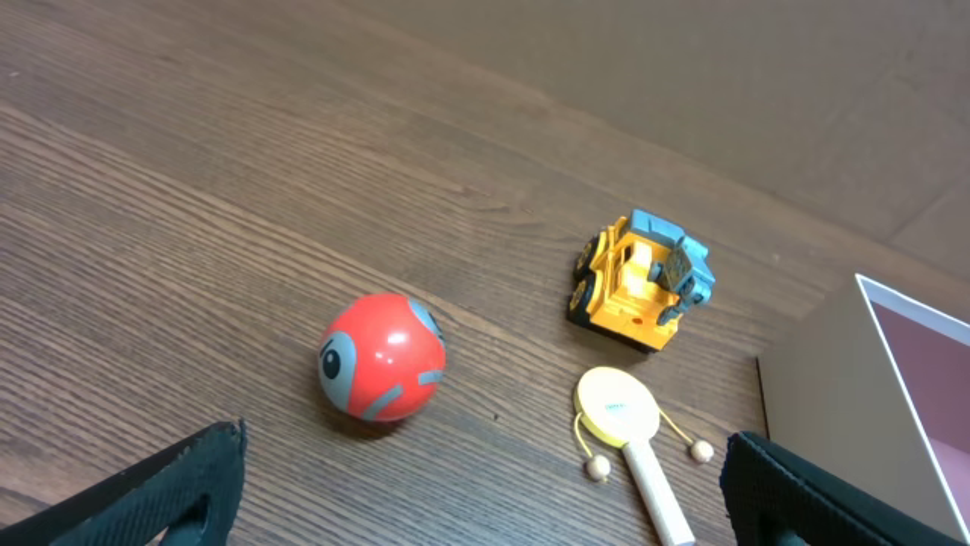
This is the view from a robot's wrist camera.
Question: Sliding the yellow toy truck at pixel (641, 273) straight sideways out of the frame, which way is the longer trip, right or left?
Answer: Left

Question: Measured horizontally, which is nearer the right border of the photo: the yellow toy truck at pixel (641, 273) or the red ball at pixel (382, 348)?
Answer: The yellow toy truck

